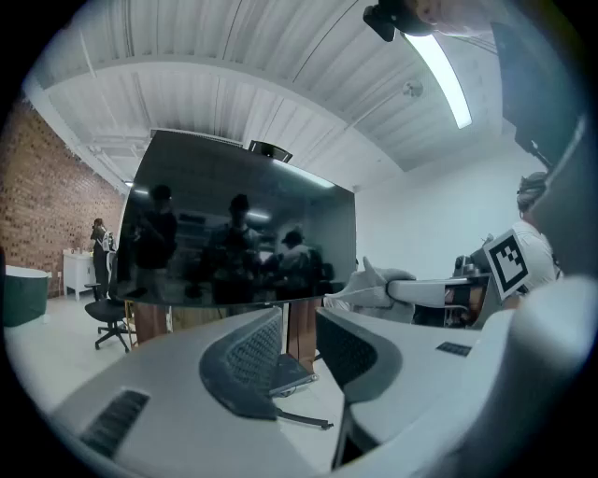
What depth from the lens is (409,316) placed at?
0.503 feet

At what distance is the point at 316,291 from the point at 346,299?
66.0 centimetres

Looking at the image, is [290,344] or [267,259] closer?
[267,259]

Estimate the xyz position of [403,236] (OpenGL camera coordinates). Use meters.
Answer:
(1.858, -0.011, -2.155)

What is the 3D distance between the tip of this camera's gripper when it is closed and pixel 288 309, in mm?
981

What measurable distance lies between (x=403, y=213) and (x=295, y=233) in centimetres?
244.4

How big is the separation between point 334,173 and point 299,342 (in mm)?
2979

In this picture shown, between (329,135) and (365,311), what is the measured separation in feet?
7.757

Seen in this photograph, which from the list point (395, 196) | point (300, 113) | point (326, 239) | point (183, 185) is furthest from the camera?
point (395, 196)

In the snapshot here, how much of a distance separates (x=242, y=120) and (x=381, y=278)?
93.02 inches

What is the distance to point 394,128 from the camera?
59.37 inches

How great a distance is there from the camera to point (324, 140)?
1.950 meters

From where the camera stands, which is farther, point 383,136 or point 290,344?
point 383,136

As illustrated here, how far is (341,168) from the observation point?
264.1 centimetres

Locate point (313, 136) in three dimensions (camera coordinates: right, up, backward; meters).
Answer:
(0.236, 1.534, -1.899)

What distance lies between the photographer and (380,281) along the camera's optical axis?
0.187 m

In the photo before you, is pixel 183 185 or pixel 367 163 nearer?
pixel 183 185

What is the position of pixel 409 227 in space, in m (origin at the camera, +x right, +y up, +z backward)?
(1.947, 0.153, -2.081)

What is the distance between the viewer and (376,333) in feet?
0.200

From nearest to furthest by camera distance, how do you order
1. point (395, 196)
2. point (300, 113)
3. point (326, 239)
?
point (326, 239), point (300, 113), point (395, 196)

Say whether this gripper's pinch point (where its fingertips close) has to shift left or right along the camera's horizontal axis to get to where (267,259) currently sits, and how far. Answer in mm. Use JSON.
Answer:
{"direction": "left", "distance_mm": 162}

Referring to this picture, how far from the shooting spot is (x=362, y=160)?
231.4 centimetres

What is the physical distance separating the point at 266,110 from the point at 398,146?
6.977 feet

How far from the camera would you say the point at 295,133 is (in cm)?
183.8

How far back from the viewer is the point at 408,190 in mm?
2168

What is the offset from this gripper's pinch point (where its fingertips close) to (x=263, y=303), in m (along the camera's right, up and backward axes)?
(-0.186, -0.291, -0.551)

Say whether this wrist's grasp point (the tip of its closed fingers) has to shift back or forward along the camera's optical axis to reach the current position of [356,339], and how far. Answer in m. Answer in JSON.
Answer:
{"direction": "back", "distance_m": 0.045}
